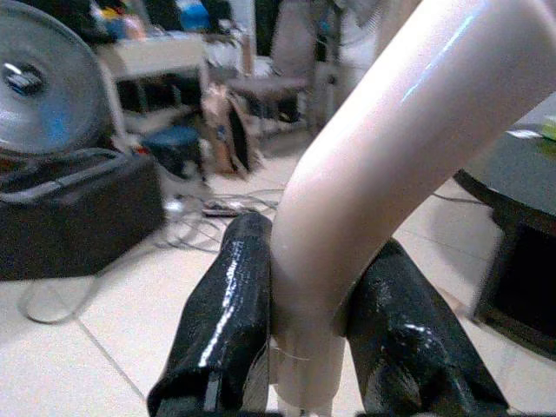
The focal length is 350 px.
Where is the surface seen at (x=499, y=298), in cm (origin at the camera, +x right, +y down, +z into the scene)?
(55.7, 23.3, 87.5)

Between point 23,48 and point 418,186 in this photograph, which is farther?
point 23,48

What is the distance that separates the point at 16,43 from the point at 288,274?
47.21 inches

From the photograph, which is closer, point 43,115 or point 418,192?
point 418,192

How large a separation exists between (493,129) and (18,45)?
121.5cm

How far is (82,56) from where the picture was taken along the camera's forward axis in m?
1.049

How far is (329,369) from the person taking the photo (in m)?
0.091

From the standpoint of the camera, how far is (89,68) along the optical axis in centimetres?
106.5

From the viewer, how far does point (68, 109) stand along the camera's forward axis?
1.034 meters

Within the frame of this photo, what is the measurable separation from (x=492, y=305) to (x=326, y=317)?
0.997 m

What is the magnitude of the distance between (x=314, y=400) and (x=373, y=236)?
0.199 ft

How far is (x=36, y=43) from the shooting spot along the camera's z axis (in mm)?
969

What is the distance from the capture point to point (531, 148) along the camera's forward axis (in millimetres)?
1005

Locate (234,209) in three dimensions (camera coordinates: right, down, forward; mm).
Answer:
(-172, 19, 1410)

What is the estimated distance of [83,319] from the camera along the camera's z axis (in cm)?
96.0

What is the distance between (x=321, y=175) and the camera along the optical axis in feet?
0.205

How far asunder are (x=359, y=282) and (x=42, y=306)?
1.190 metres

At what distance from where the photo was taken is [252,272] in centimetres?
6.1

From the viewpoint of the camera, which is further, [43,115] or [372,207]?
[43,115]

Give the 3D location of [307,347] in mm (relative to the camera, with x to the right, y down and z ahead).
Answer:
(7, 33, 80)

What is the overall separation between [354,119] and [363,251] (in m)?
0.024
